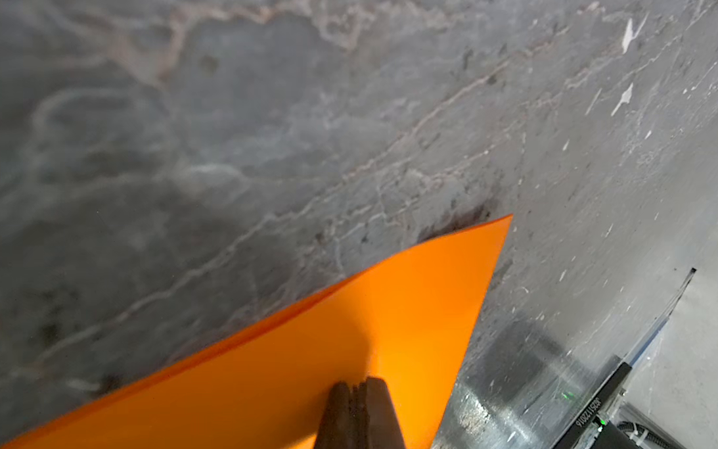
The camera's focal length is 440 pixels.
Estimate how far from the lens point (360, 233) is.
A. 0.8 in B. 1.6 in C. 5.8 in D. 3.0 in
D
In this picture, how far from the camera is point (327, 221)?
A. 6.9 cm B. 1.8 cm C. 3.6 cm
A
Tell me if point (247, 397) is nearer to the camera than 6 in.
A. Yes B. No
A
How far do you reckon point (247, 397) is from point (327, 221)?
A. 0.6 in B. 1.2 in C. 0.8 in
B
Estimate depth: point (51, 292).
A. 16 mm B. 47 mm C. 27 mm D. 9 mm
B
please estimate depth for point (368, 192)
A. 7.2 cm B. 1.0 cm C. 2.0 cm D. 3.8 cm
A
